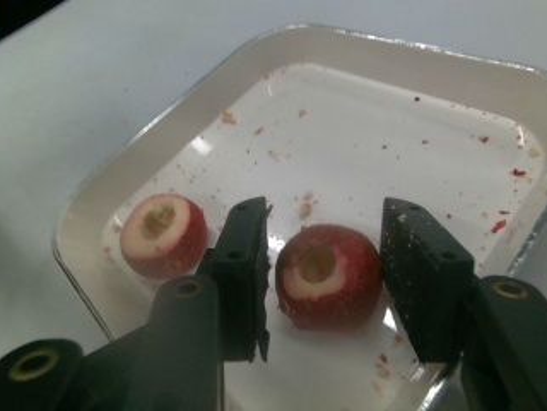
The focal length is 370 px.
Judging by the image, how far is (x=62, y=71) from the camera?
0.960 ft

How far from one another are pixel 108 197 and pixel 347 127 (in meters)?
0.108

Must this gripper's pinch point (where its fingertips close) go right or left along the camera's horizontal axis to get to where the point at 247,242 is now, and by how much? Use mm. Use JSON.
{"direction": "left", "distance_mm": 20}

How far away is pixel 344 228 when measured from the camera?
0.294 ft

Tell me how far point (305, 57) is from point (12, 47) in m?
0.336

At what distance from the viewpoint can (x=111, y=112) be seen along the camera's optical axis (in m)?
0.229

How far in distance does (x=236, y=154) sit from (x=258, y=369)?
90 millimetres

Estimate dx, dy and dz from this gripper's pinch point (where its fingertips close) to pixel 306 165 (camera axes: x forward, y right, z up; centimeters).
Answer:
(3.5, -0.1, 2.2)

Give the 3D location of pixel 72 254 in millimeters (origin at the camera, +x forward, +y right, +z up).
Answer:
(147, -77, -19)

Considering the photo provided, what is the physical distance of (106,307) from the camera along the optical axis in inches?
5.13

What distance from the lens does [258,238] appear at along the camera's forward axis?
0.078m

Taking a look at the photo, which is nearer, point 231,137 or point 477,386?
point 477,386

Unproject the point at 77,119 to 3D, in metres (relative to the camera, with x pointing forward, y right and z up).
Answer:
(0.238, -0.122, 0.054)

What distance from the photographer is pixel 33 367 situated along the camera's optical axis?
0.053 meters

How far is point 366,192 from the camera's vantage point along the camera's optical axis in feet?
0.424

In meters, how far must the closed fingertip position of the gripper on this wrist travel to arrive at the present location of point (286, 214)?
0.026

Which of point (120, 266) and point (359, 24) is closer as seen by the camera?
point (120, 266)

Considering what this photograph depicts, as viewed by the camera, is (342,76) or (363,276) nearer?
(363,276)

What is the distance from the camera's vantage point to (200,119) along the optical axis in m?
0.182

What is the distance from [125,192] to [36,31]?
1.022ft

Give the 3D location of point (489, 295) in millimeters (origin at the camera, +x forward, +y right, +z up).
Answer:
(60, 36, -15)

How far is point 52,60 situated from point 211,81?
21.1 centimetres

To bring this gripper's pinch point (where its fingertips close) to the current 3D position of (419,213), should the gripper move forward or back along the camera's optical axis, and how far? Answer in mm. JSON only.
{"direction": "back", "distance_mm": 30}

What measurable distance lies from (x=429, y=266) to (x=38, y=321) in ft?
0.496

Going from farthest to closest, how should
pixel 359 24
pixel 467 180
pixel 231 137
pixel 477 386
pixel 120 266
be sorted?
pixel 359 24 > pixel 231 137 > pixel 120 266 > pixel 467 180 > pixel 477 386

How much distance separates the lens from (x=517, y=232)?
10.3cm

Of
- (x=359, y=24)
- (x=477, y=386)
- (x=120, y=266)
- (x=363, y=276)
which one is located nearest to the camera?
(x=477, y=386)
